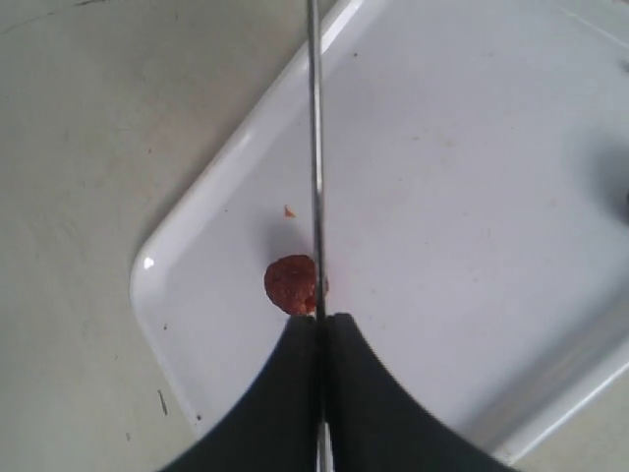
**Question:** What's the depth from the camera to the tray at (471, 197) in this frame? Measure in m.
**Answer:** 0.196

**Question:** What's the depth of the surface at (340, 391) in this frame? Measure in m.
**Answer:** 0.083

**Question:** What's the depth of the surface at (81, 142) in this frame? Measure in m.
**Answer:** 0.342

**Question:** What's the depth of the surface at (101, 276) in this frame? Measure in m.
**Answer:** 0.306

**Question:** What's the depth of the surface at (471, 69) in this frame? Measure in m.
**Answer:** 0.205

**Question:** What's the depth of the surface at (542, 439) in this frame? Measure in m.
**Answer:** 0.171

